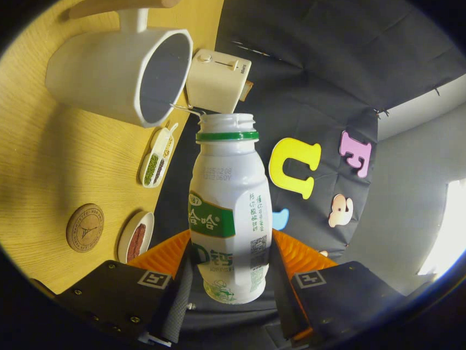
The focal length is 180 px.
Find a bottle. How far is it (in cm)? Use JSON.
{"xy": [229, 205], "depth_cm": 9.4}
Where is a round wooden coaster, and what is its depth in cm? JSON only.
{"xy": [88, 216], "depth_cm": 19.8}
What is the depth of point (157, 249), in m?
0.101
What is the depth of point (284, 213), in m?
0.869
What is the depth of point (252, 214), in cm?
9.9
